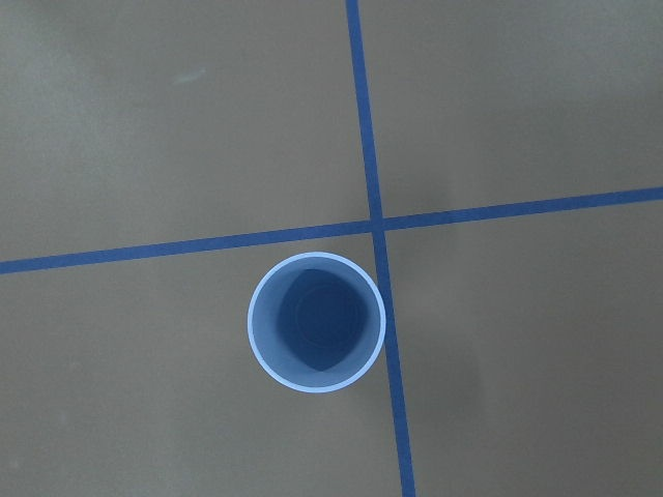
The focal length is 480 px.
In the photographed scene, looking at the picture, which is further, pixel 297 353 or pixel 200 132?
pixel 200 132

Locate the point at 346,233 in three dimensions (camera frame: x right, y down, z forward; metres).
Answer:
(0.012, -0.014, 0.386)

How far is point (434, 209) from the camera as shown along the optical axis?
0.384m

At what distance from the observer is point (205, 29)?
1.334 ft

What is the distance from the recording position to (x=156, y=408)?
0.379 metres

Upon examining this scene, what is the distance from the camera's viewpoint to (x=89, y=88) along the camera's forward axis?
0.406 m

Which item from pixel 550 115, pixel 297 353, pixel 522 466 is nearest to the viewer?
pixel 297 353

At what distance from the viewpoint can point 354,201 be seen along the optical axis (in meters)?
0.388

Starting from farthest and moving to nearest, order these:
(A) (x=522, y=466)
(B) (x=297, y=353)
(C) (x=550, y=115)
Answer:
(C) (x=550, y=115), (A) (x=522, y=466), (B) (x=297, y=353)

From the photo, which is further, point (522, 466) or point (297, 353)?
point (522, 466)

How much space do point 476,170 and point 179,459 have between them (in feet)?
1.069

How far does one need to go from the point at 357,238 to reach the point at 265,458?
0.185m

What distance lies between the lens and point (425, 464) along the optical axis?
1.203 ft

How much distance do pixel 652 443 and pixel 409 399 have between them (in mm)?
184

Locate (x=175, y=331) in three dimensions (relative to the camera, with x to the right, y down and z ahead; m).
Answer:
(-0.125, 0.064, 0.384)

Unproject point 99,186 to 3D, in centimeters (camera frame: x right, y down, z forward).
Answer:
(-19.2, -5.3, 39.8)

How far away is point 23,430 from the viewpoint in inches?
15.04

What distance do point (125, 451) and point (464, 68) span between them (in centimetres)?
40.9

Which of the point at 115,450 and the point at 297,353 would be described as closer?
the point at 297,353

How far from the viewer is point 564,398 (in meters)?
0.366

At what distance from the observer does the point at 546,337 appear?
14.61 inches

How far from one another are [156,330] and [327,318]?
137 millimetres

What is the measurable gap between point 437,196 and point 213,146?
187mm
